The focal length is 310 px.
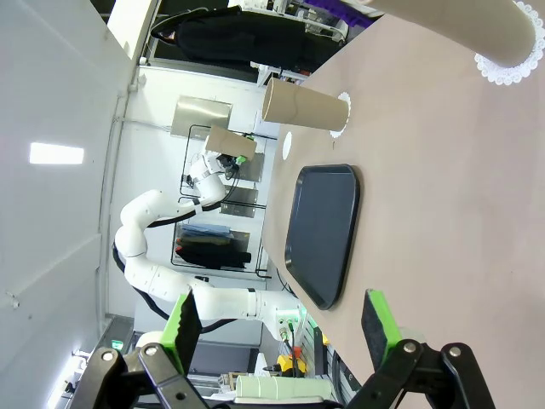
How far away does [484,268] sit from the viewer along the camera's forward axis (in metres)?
0.231

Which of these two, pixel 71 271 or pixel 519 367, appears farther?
pixel 71 271

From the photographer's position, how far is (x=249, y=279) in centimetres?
443.2

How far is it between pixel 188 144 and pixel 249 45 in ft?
7.785

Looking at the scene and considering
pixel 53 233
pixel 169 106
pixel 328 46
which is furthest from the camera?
pixel 169 106

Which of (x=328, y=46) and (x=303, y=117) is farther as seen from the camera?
(x=328, y=46)

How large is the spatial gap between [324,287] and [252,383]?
35.9 cm

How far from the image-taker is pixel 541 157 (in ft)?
0.594

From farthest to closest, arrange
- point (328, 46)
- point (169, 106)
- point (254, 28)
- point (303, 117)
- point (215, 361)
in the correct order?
point (215, 361) → point (169, 106) → point (328, 46) → point (254, 28) → point (303, 117)

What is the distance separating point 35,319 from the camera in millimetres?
2159

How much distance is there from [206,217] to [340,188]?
3.937 metres

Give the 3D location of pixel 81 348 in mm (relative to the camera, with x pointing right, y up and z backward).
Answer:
(-2693, -1880, -3370)

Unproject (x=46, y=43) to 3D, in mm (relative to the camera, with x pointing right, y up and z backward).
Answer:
(-1810, 1329, -1670)

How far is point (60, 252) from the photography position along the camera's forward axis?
2750mm

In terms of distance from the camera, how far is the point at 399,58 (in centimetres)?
39.8

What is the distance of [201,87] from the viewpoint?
164.62 inches

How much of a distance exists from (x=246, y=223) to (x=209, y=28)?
2865mm

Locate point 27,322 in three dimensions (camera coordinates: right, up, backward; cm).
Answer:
(-225.6, -99.7, -201.6)

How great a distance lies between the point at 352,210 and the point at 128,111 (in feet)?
14.735

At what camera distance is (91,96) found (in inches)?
111.99

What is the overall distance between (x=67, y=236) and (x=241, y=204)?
2381 millimetres

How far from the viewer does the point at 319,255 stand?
0.606 metres

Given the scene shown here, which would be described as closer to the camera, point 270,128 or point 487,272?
point 487,272
